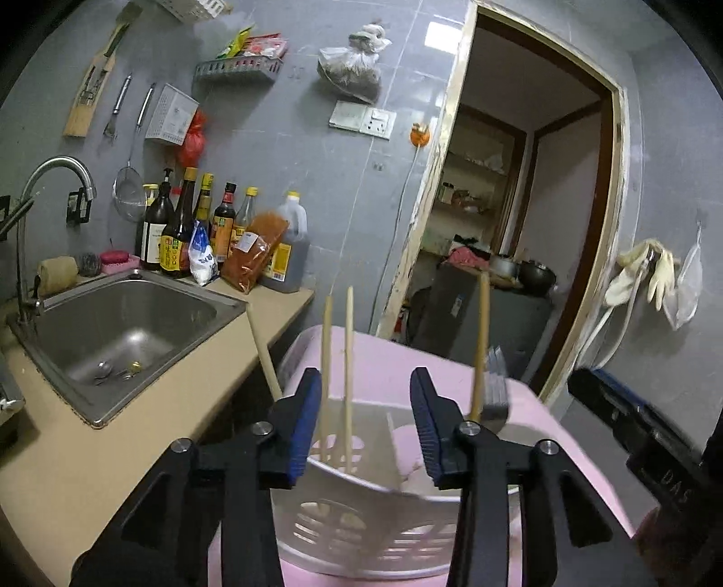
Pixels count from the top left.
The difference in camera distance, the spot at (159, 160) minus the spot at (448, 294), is -0.822 metres.
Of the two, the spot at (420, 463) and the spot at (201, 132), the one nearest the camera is the spot at (420, 463).
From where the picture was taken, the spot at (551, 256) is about 1.243 metres away.
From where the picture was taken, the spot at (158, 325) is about 0.518 metres away.
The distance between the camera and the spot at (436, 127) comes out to 0.634 metres.
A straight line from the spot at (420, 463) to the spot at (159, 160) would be 0.903 metres long.
